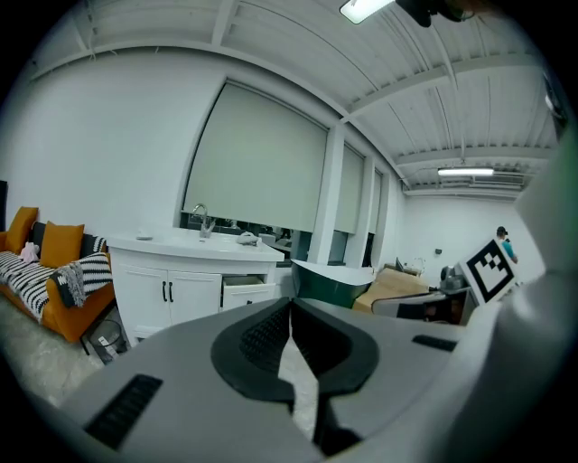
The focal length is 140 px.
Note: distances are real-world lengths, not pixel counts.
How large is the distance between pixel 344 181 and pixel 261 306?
2.488 m

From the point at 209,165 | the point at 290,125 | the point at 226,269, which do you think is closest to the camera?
the point at 226,269

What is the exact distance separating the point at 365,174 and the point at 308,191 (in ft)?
5.022

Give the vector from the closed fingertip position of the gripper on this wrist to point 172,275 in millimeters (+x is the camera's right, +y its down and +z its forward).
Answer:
(-633, 180, 477)

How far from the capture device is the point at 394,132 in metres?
1.809

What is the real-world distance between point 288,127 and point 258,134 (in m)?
0.451

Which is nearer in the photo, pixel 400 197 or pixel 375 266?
pixel 375 266

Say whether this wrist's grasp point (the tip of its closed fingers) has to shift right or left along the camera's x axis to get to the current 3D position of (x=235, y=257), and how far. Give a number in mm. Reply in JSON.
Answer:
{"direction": "left", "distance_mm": 306}

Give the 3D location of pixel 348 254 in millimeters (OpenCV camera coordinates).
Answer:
(1148, 439, 2513)

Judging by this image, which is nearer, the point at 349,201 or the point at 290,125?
the point at 290,125

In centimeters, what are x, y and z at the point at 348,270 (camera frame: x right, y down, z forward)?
(81.3, 53.5, 175.6)

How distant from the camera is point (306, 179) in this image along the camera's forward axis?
1765 millimetres

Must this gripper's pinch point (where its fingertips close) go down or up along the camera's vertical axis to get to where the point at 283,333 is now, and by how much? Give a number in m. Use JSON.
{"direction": "down", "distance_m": 0.025}

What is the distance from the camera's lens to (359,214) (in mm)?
2430

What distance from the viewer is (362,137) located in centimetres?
206.6

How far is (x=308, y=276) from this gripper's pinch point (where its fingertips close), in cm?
109.1

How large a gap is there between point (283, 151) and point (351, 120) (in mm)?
1302

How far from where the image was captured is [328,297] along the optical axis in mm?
1079

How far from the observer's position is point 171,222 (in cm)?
91.6

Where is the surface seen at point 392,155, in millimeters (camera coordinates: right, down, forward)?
(2340, -1745, 2416)

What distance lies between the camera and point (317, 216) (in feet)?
6.183

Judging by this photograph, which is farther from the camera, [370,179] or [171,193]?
[370,179]

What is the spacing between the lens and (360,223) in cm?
239.4

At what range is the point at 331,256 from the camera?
2.451 metres

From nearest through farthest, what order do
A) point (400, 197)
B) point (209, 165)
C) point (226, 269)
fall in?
point (226, 269)
point (209, 165)
point (400, 197)

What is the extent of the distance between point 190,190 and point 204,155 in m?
0.387

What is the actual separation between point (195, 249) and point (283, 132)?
168.8cm
